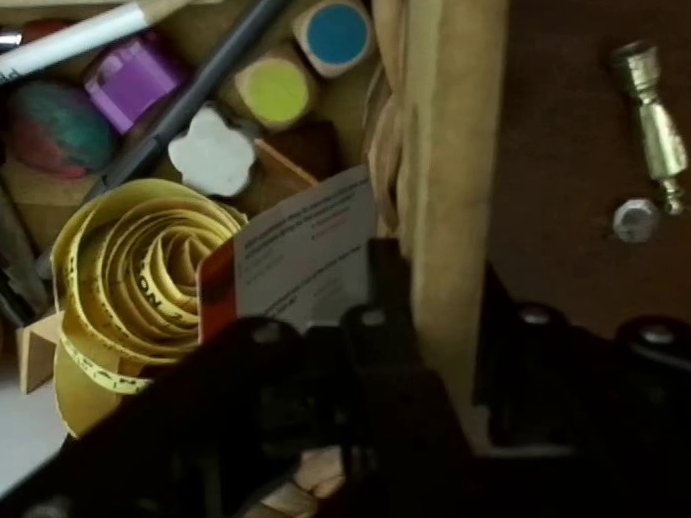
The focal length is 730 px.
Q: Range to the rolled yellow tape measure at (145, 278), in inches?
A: 8.3 in
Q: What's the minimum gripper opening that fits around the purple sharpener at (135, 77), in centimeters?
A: 2.9 cm
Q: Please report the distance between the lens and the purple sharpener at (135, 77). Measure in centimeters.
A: 21.1 cm
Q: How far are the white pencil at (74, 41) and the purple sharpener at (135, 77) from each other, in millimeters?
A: 19 mm
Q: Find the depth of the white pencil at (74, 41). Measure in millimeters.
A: 206 mm
